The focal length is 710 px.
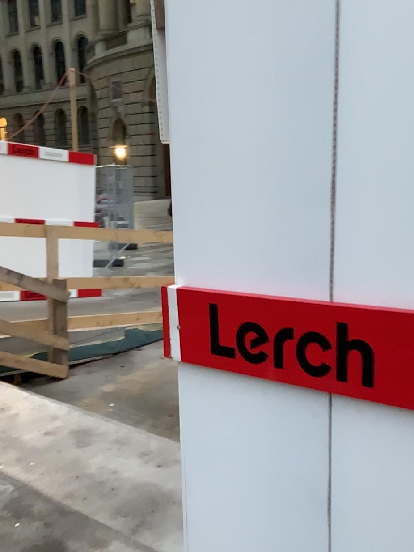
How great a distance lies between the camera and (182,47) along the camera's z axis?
1291 millimetres

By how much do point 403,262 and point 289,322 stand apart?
217mm

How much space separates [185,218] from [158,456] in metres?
2.10

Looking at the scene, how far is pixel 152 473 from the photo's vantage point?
3.04 metres

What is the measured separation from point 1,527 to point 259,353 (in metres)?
1.83

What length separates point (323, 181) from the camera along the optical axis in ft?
3.64

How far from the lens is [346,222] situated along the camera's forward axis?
109 cm

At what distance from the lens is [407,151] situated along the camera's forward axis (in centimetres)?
101

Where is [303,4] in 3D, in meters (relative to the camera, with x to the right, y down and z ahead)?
(0.14, -0.41, 1.10)

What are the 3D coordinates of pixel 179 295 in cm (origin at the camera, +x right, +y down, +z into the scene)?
(-5, 4, 138)

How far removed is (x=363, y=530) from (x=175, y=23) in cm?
93

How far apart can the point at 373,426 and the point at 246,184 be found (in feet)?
1.48

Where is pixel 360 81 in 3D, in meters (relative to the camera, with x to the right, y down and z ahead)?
(0.22, -0.28, 1.04)

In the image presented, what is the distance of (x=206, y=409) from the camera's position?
1362 millimetres

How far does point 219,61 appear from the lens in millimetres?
1219

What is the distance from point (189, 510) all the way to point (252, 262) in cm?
57

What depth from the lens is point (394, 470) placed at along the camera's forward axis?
1.09 m

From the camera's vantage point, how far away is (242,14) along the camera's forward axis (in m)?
1.18
